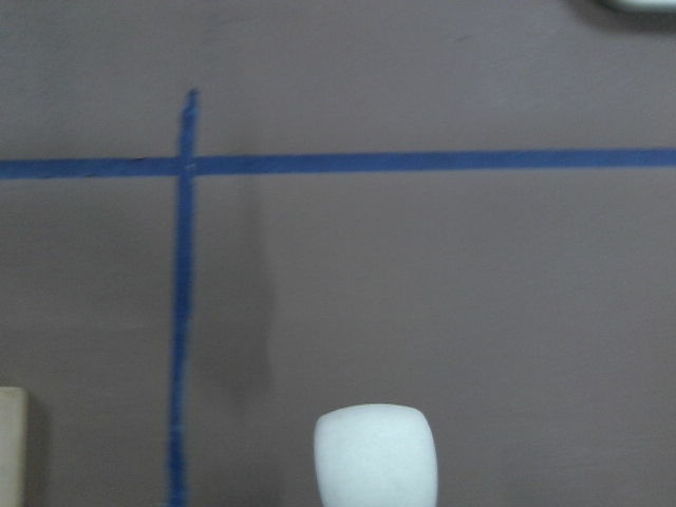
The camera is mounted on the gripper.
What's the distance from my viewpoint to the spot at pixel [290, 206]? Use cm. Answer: 26.2 cm
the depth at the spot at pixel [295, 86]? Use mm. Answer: 264 mm
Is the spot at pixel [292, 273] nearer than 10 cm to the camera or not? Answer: no
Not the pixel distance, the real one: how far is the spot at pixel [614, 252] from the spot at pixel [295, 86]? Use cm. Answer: 19.4 cm
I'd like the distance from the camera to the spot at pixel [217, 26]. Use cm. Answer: 26.4 cm
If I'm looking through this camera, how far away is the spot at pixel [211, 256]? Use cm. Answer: 25.9 cm
